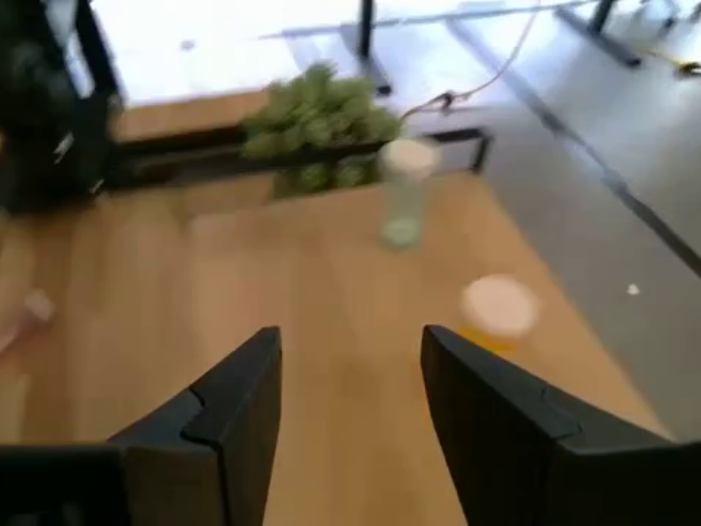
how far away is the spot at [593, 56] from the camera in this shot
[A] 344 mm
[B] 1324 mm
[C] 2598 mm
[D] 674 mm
[C] 2598 mm
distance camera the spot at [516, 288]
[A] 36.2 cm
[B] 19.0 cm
[B] 19.0 cm
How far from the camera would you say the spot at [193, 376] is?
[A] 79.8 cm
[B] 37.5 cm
[B] 37.5 cm
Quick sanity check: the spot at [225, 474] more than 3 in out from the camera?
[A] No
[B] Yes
[A] No
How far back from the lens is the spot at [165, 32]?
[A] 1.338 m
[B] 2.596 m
[B] 2.596 m
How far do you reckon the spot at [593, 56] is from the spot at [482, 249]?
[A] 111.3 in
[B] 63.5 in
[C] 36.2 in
[A] 111.3 in
